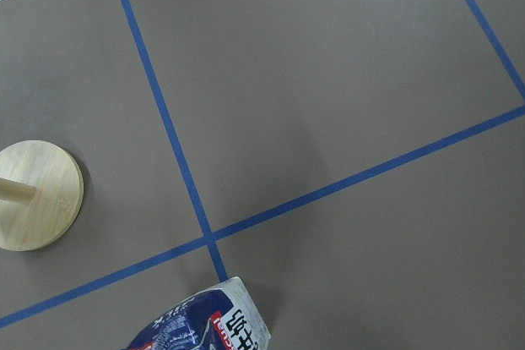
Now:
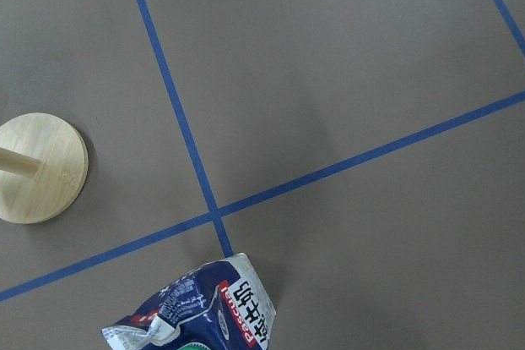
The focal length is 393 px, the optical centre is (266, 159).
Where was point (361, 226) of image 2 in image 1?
[354, 248]
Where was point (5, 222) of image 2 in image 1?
[2, 250]
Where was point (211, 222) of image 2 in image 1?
[205, 246]
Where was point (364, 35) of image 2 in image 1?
[353, 59]
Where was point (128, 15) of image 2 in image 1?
[122, 42]
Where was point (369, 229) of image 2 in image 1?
[361, 250]
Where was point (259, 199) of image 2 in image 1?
[253, 222]
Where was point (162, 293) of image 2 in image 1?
[156, 324]
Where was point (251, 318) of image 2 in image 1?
[244, 347]
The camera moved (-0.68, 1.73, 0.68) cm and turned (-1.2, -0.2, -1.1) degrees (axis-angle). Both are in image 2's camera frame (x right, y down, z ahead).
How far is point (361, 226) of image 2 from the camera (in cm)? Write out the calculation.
In image 1: (354, 248)
Lens distortion: small
Corrected for the turn = (354, 248) rotated by (1.2, 0.2, 1.1) degrees = (353, 241)
Disparity in y = 241 - 226 = 15 px
Pixels from centre = 241 - 159 = 82 px
Depth = (focal length × move down - pixels from centre × move ahead) / disparity = (393 × 1.73 - 82 × 0.68) / 15 = (679.89 - 55.76) / 15 = 624.13 / 15 = 41.6 cm
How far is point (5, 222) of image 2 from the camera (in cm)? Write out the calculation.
In image 1: (2, 250)
Lens distortion: small
Corrected for the turn = (2, 250) rotated by (1.2, 0.2, 1.1) degrees = (4, 236)
Disparity in y = 236 - 222 = 14 px
Pixels from centre = 236 - 159 = 77 px
Depth = (focal length × move down - pixels from centre × move ahead) / disparity = (393 × 1.73 - 77 × 0.68) / 14 = (679.89 - 52.36) / 14 = 627.53 / 14 = 44.8 cm
